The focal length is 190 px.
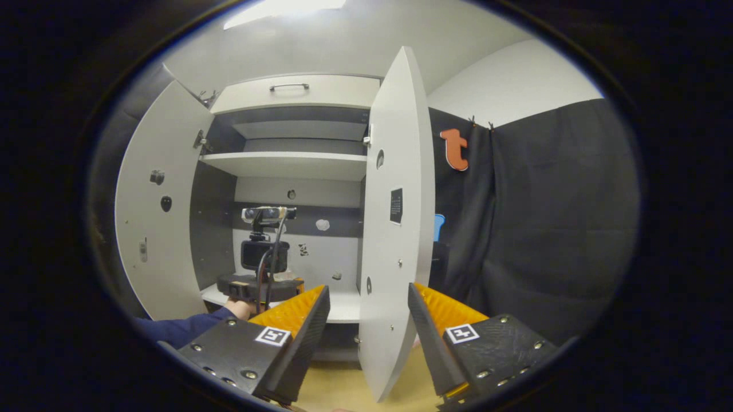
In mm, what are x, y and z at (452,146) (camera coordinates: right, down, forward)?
(429, -364, 802)

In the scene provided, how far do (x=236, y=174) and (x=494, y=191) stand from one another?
1234 millimetres

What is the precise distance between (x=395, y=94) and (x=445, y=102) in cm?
156.3

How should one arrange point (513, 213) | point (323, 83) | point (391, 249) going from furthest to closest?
point (513, 213) → point (323, 83) → point (391, 249)

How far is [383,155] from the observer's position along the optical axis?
27.9 centimetres

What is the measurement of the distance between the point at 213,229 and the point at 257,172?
0.271 meters

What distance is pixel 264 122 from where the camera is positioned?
456 mm

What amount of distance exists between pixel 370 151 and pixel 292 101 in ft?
0.889

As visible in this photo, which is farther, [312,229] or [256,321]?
[312,229]

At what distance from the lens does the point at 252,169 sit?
48.3 cm

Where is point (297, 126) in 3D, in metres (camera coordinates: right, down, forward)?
(-0.234, -0.315, 0.517)

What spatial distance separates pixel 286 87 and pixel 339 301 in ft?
2.527

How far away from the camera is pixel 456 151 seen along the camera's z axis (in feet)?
2.639

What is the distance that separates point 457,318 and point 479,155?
1.027m

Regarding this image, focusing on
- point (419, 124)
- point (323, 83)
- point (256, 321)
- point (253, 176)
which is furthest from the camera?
point (253, 176)

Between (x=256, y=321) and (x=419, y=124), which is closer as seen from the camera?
(x=256, y=321)

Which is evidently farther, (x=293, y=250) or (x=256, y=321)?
(x=293, y=250)

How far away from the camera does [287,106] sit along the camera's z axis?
0.378 m

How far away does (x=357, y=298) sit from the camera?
0.563 m

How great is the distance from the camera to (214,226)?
450 millimetres

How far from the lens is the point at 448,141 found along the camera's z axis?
0.800 meters

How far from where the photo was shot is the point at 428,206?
0.520ft

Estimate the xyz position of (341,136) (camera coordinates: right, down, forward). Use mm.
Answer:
(-96, -306, 613)
